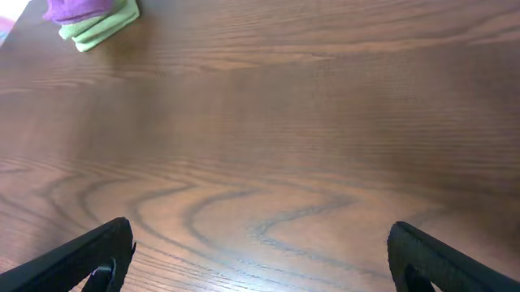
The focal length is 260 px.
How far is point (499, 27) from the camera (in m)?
0.28
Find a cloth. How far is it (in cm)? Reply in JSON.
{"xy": [67, 11], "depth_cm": 50.8}
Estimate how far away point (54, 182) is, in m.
0.45
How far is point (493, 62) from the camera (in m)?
0.27
